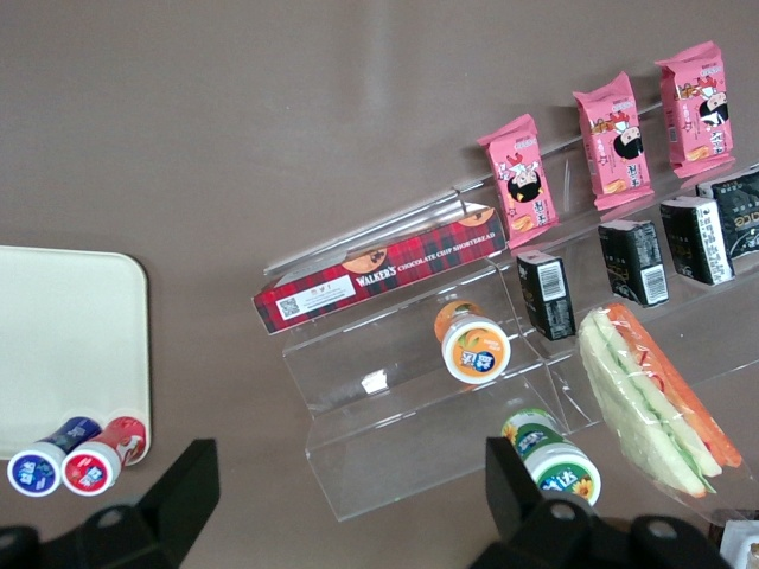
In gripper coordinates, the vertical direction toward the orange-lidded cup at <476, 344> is down.
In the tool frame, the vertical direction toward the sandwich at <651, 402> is down.
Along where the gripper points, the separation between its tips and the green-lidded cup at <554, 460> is 16.2 cm.
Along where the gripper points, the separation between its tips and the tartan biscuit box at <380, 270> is 27.2 cm.
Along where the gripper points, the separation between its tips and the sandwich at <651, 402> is 17.8 cm.
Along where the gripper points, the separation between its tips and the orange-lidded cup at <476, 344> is 21.6 cm.
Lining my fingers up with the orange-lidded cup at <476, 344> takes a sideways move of 8.3 cm to the right.
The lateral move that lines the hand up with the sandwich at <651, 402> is 20.8 cm to the right.
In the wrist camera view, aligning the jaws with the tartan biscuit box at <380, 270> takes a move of 0.4 cm to the right and 3.2 cm up.
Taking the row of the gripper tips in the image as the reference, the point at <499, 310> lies above it.
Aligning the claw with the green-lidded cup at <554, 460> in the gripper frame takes 13.1 cm to the right and 9.4 cm down.
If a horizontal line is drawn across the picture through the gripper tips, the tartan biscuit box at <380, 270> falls above it.
